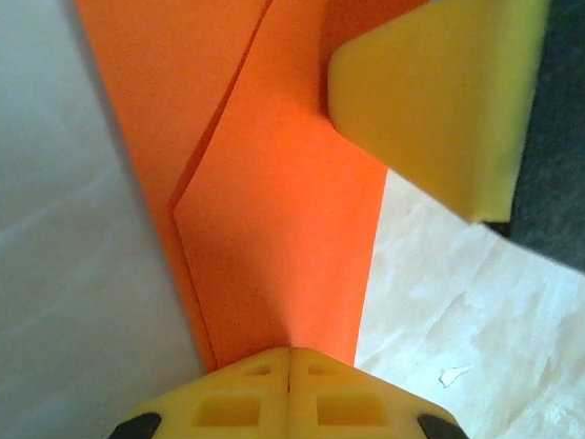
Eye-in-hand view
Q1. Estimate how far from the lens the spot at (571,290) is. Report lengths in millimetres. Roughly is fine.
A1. 175mm.

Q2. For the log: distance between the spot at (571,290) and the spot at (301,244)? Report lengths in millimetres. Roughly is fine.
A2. 148mm.

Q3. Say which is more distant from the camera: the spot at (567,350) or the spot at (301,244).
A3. The spot at (567,350).

